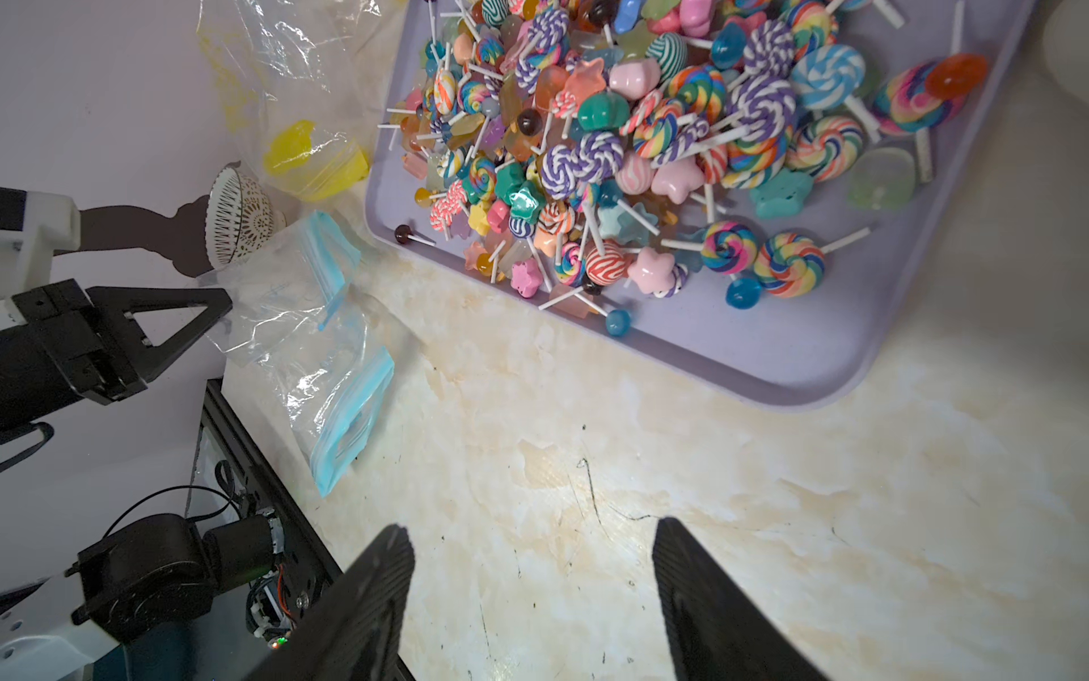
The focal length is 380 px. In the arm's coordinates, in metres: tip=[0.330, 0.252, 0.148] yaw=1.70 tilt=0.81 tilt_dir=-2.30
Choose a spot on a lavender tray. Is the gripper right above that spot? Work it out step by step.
Lavender tray: pixel (788, 353)
Spot straight below the gripper: (677, 457)
Error right in the picture ~ 0.053 m
Error up in the picture ~ 0.051 m
Picture right, in the arm's axes = (cos(yaw), sin(yaw)) = (cos(1.70), sin(1.70)) = (-0.129, 0.992)
Picture up, in the arm's axes = (-sin(yaw), cos(yaw)) = (-0.992, -0.129)
Move = error right * picture right + error up * picture up = 0.053 * (-0.129, 0.992) + 0.051 * (-0.992, -0.129) = (-0.057, 0.046) m
Target = tip + move = (0.330, 0.252) + (-0.057, 0.046) = (0.273, 0.298) m
Distance to move = sqrt((-0.057)**2 + 0.046**2) = 0.073 m
Lined up (within 0.02 m)? 0.073 >= 0.02, so no
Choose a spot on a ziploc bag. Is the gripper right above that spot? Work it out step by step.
Ziploc bag: pixel (285, 287)
Spot straight below the gripper: (677, 457)
Error right in the picture ~ -0.345 m
Error up in the picture ~ 0.117 m
Picture right, in the arm's axes = (cos(yaw), sin(yaw)) = (cos(1.70), sin(1.70)) = (-0.129, 0.992)
Picture up, in the arm's axes = (-sin(yaw), cos(yaw)) = (-0.992, -0.129)
Move = error right * picture right + error up * picture up = -0.345 * (-0.129, 0.992) + 0.117 * (-0.992, -0.129) = (-0.072, -0.357) m
Target = tip + move = (0.330, 0.252) + (-0.072, -0.357) = (0.258, -0.105) m
Distance to move = sqrt((-0.072)**2 + (-0.357)**2) = 0.364 m
Lined up (within 0.02 m)? 0.364 >= 0.02, so no
